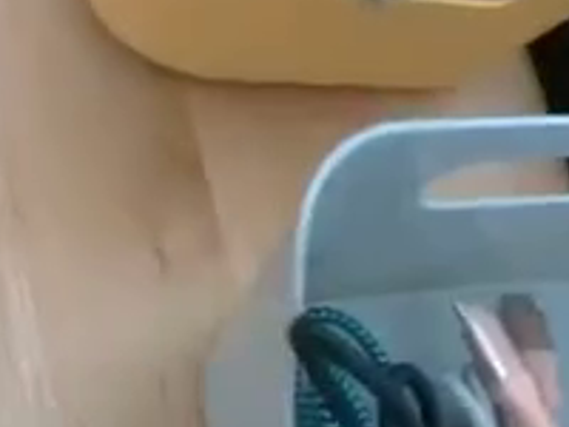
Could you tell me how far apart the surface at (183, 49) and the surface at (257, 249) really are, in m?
0.049 meters
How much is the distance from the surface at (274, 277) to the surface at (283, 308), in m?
It's about 0.008 meters.
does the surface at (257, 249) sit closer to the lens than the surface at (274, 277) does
No.
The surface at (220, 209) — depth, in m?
0.226 meters, roughly.
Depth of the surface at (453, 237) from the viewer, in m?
The surface at (453, 237) sits about 0.197 meters away.
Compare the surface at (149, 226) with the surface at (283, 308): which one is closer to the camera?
the surface at (283, 308)
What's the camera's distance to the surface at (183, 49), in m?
The surface at (183, 49) sits about 0.221 meters away.
